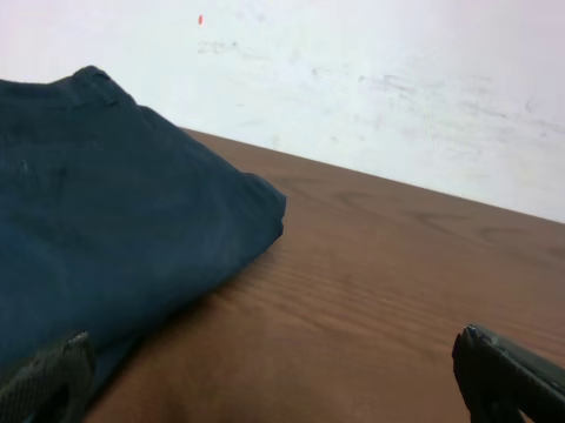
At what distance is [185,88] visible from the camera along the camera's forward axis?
0.584 metres

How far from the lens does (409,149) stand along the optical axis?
585 mm

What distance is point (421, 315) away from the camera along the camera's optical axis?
0.366m

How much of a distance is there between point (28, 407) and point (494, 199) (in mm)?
661

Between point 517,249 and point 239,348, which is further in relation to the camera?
point 517,249

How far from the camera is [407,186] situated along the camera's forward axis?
24.15 inches

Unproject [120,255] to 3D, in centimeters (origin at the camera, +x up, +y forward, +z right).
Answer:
(-2.5, 21.4, -9.1)

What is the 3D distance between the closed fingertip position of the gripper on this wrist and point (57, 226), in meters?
0.169

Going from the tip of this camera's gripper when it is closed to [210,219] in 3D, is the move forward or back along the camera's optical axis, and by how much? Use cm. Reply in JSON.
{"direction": "forward", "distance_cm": 17.7}

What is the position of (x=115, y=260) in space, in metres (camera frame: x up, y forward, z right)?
(-0.027, 0.210, -0.092)

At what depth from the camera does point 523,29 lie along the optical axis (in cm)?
48.8

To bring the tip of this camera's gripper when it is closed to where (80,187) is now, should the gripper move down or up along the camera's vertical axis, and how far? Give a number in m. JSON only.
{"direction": "up", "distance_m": 0.050}

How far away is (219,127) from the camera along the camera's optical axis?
60.7 centimetres

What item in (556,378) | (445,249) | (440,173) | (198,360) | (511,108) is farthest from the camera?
(440,173)

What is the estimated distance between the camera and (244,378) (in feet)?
0.890

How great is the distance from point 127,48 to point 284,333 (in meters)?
0.485

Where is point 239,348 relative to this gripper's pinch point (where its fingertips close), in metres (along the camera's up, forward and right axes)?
(-0.071, 0.196, -0.030)

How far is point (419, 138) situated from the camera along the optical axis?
574 millimetres

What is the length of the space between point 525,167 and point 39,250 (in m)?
0.625

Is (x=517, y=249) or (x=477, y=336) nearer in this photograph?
(x=477, y=336)

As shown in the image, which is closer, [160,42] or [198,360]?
[198,360]

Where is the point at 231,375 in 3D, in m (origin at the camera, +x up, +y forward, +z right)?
(-0.117, 0.271, -0.037)

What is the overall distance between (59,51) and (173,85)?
0.606 feet

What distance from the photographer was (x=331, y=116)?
1.891 feet

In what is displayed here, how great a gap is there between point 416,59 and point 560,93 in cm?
20.0

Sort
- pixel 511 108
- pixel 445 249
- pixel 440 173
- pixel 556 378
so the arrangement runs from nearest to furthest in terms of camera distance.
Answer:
pixel 556 378 → pixel 445 249 → pixel 511 108 → pixel 440 173

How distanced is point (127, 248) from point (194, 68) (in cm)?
42.1
